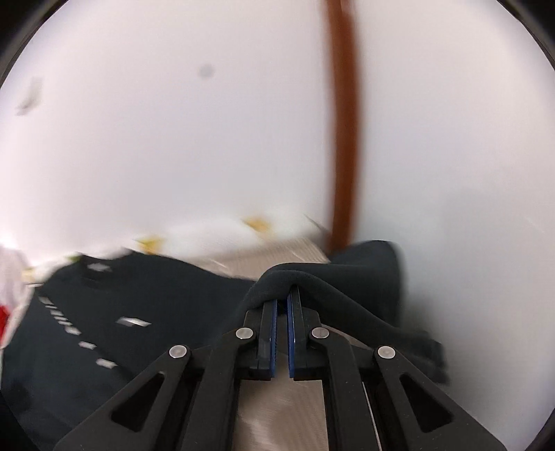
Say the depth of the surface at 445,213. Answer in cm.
24.6 cm.

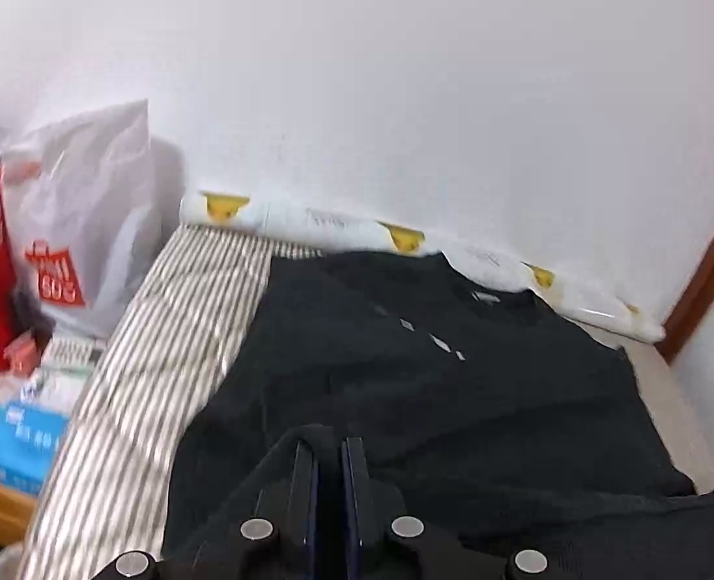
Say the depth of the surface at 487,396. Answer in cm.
33.9 cm.

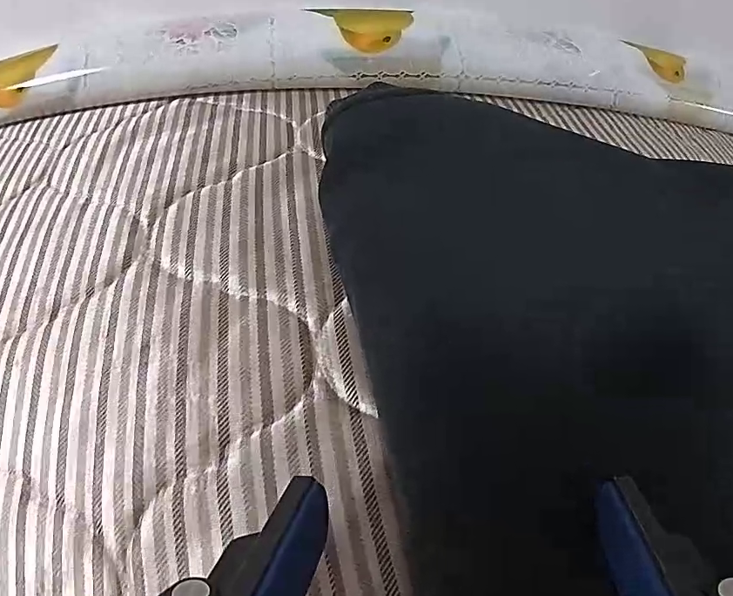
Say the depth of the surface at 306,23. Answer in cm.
31.9 cm.

